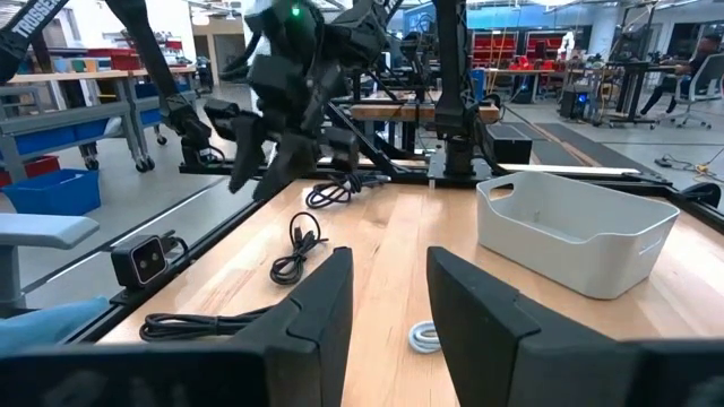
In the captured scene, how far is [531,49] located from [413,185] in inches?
190.78

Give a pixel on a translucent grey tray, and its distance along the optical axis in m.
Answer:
[577, 226], 0.518 m

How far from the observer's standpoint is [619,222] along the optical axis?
47.2cm

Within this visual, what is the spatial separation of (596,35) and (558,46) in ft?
1.468

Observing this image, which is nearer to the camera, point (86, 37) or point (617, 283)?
point (617, 283)

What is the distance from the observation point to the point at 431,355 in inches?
12.10

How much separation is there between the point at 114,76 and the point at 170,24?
1448 mm

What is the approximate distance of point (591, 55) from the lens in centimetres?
458.8

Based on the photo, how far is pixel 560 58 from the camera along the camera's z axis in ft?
15.215

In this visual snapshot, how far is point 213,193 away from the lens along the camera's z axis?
309.2cm

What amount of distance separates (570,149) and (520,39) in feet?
5.779

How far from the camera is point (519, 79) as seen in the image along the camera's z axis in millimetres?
4846

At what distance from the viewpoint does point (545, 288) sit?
402 millimetres

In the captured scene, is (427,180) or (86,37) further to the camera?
(86,37)

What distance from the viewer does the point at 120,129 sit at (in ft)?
11.673

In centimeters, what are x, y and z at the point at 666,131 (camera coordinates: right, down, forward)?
(374.9, -90.1, 447.2)

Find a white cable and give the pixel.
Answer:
(424,336)

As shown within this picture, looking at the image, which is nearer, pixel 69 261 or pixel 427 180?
pixel 427 180

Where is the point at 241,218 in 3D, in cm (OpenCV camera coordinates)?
(-19.7, 2.3, 59.6)
